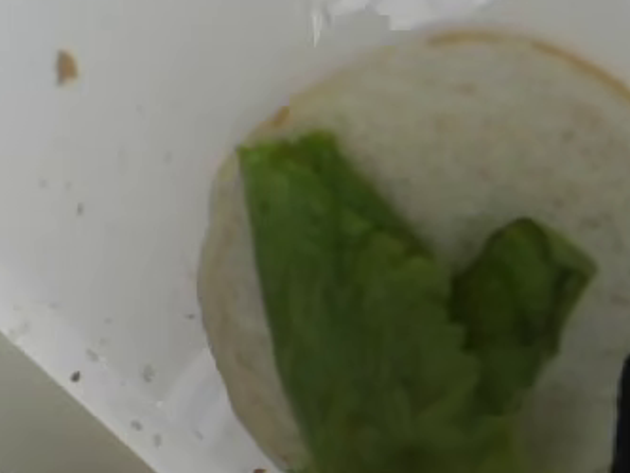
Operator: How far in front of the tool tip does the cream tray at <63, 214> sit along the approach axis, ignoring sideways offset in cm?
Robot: About 7.8 cm.
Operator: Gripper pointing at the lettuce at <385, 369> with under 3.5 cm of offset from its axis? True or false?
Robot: True.
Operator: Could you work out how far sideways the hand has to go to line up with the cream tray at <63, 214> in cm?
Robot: 4.8 cm left.
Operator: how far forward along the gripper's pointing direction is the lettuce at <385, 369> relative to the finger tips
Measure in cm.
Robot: About 1.9 cm.
